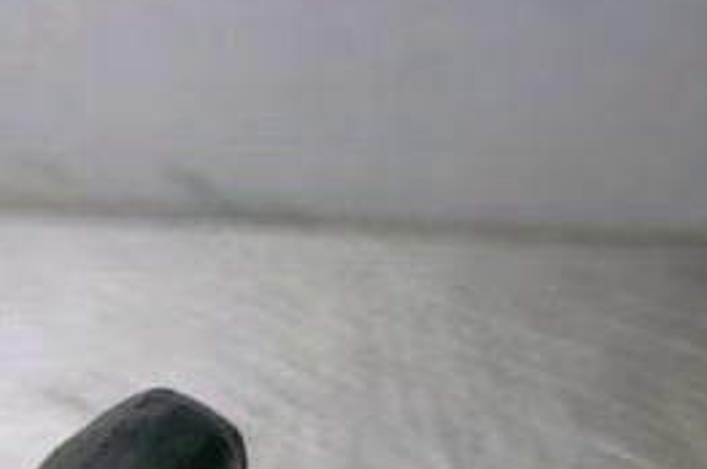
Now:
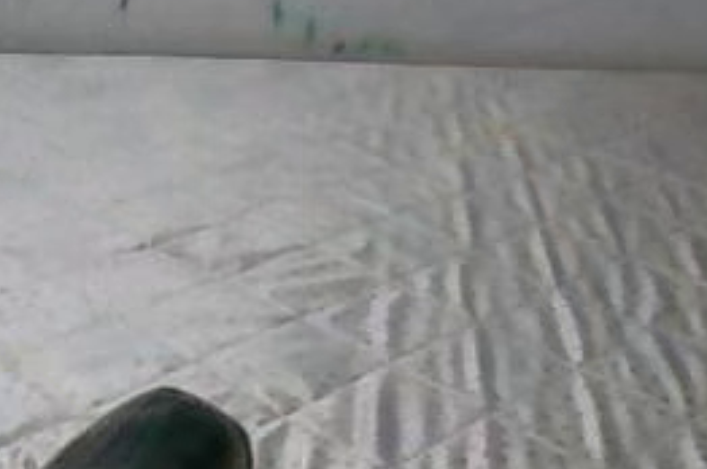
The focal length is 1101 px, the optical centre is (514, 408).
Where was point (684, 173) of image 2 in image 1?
[558, 334]
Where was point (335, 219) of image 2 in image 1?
[230, 373]
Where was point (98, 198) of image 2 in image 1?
[2, 351]
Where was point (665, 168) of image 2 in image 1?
[541, 329]
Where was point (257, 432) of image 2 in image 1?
out of view
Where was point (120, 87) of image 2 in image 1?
[32, 247]
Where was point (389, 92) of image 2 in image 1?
[290, 256]
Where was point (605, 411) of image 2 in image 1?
out of view
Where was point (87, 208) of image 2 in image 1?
out of view
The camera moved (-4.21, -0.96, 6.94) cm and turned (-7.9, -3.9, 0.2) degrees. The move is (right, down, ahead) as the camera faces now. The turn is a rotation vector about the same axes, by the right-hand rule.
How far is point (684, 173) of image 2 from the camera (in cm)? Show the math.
Match in image 1: (558, 334)
Lens distortion: small
With the camera's turn undone = (558, 334) rotated by (7.9, 3.9, -0.2) degrees = (635, 178)
Parallax in x = 635 - 684 = -49 px
Pixels from centre = 635 - 514 = 121 px
Depth = (focal length * move right - pixels from centre * move ahead) / parallax = (1101 * (-4.21) - 121 * 6.94) / (-49) = (-4635.21 - 839.74) / (-49) = -5474.95 / (-49) = 111.7 cm
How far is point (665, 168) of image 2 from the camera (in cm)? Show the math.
Match in image 1: (541, 329)
Lens distortion: small
With the camera's turn undone = (541, 329) rotated by (7.9, 3.9, -0.2) degrees = (617, 173)
Parallax in x = 617 - 665 = -48 px
Pixels from centre = 617 - 514 = 103 px
Depth = (focal length * move right - pixels from centre * move ahead) / parallax = (1101 * (-4.21) - 103 * 6.94) / (-48) = (-4635.21 - 714.82) / (-48) = -5350.03 / (-48) = 111.5 cm
